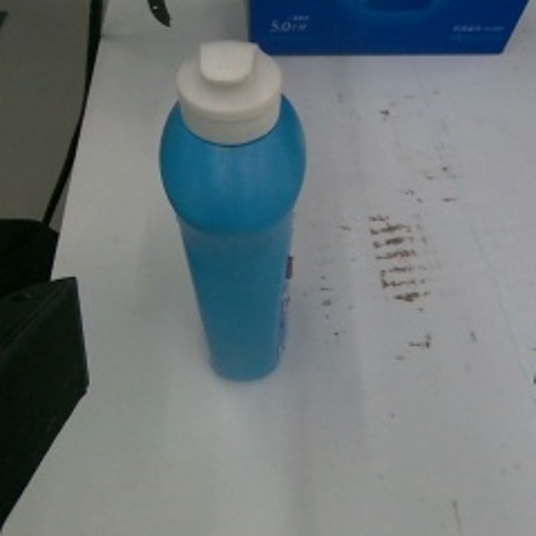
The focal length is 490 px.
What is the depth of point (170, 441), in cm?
27.2
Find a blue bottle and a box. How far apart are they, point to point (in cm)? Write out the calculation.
Blue bottle: at (233, 159), depth ≈ 15.5 cm
Box: at (295, 27), depth ≈ 43.4 cm
Gap across the image ≈ 18.4 cm
Depth gap = 43.4 - 15.5 = 27.9 cm
Distance = √(gap across the image² + depth gap²) = √(18.4² + 27.9²) = 33.4 cm
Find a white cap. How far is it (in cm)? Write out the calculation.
Position in the image: (231, 79)
Edges: (228, 41), (228, 144)
Size in the image = 144 - 41 = 103 px
Real size ≈ 2.9 cm
Depth = focal length · real size / size in the image = 490 · 2.9 / 103 = 13.8 cm
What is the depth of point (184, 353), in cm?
30.0
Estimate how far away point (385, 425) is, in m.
0.279
